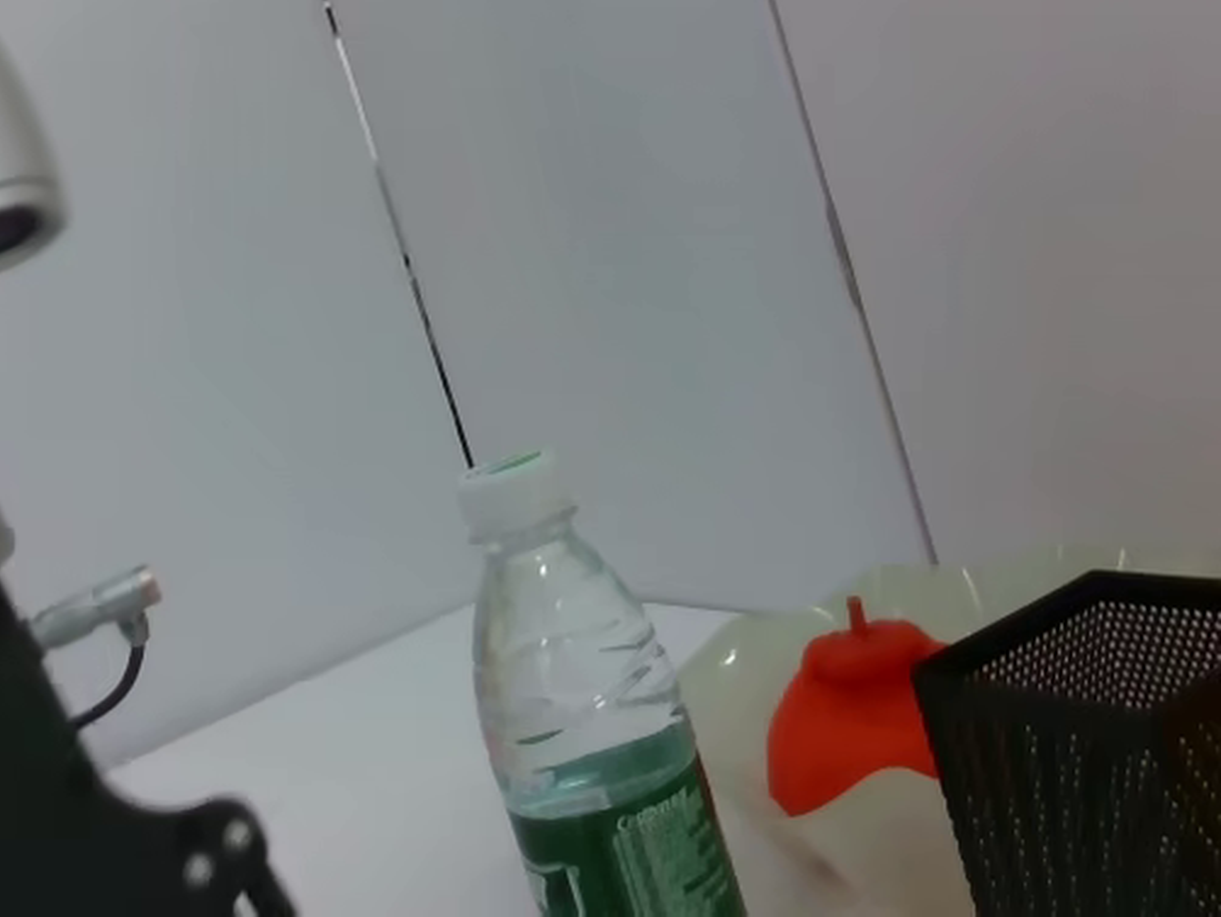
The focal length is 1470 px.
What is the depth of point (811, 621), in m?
0.606
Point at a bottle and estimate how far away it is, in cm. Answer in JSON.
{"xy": [604, 774], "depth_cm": 41.1}
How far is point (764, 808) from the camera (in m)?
0.519
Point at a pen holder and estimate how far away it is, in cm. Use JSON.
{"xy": [1103, 747], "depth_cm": 31.8}
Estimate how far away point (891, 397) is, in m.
0.673
